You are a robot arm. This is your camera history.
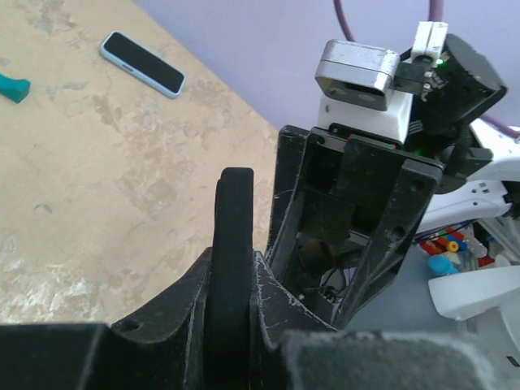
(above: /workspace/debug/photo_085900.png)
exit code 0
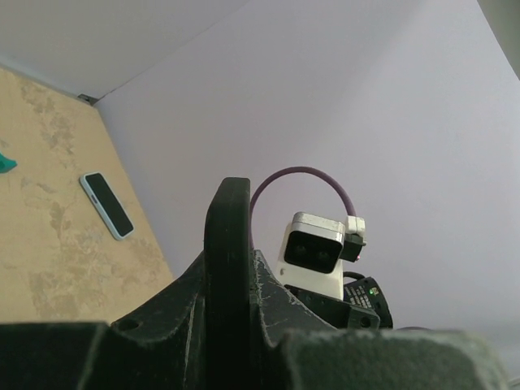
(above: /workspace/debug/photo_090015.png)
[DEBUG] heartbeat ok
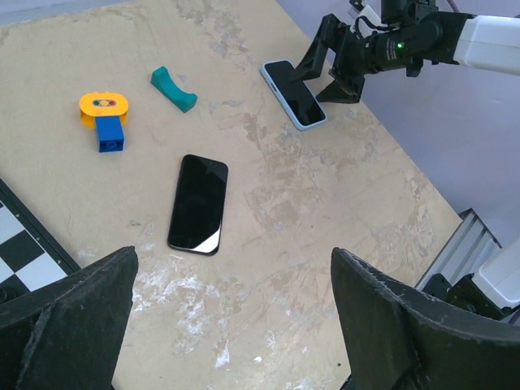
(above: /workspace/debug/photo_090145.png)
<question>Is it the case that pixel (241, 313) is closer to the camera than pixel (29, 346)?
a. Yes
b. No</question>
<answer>b</answer>
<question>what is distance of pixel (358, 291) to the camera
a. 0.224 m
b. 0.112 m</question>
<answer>b</answer>
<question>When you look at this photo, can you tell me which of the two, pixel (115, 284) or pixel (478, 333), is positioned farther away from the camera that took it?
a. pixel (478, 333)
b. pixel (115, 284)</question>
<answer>b</answer>
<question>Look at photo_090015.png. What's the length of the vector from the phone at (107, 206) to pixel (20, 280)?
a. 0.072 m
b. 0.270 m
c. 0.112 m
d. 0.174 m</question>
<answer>b</answer>
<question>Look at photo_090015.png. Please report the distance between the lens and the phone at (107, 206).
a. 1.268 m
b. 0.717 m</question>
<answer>b</answer>
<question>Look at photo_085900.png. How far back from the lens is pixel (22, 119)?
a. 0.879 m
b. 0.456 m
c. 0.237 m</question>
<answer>b</answer>
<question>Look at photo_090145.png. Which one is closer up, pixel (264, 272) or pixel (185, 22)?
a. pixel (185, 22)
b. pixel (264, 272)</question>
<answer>b</answer>
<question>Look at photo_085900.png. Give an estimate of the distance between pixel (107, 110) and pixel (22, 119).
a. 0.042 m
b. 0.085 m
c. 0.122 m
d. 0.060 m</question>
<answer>c</answer>
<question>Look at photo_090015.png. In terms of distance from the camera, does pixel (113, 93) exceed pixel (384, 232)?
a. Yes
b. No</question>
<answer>a</answer>
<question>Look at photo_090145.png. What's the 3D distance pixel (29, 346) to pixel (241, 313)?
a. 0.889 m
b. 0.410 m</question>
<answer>b</answer>
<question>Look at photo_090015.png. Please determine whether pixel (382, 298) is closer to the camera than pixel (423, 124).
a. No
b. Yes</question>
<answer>b</answer>
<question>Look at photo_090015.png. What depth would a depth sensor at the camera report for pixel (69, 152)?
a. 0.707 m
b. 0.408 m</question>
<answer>a</answer>
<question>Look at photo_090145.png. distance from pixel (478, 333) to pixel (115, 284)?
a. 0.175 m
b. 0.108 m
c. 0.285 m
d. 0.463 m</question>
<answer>b</answer>
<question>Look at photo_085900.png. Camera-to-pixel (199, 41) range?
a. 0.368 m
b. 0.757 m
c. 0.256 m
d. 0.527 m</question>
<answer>b</answer>
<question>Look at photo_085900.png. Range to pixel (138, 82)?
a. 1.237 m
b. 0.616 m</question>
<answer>b</answer>
